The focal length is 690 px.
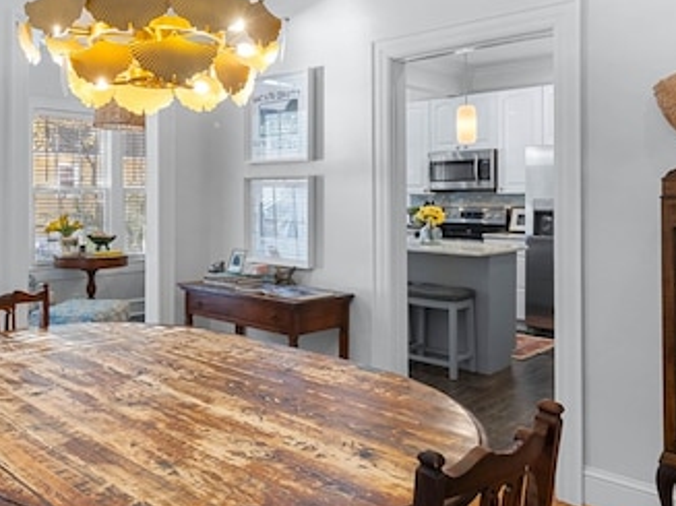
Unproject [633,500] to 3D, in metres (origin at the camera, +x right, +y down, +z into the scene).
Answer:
(1.14, 0.97, 3.02)

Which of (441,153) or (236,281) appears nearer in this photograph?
(236,281)

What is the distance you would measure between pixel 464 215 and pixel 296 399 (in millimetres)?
6095

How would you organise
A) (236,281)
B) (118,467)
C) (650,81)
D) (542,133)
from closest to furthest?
(118,467)
(650,81)
(236,281)
(542,133)

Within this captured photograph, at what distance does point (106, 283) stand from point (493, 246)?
133 inches

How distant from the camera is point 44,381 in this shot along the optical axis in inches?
75.3

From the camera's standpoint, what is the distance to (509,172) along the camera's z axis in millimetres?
7321

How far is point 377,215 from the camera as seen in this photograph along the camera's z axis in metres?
3.73

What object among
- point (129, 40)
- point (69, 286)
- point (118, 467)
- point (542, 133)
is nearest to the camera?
point (118, 467)

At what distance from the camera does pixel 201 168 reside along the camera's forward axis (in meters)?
4.47

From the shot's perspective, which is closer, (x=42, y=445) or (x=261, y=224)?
(x=42, y=445)

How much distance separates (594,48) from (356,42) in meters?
1.24

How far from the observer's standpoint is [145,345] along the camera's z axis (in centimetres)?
239

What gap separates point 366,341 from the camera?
12.6 feet

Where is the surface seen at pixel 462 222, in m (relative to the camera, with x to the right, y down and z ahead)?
(1.28, -0.35, 7.69)

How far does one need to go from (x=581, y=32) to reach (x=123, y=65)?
6.56 feet

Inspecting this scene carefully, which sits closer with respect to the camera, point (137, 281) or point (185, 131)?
point (185, 131)

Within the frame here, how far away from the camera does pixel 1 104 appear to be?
335cm

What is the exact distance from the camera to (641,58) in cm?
287

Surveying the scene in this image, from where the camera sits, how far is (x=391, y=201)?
3715 millimetres

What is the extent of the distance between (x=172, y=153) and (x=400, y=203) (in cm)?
150

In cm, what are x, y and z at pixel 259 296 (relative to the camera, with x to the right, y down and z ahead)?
(-44, 23, 373)

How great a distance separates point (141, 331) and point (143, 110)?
3.04ft
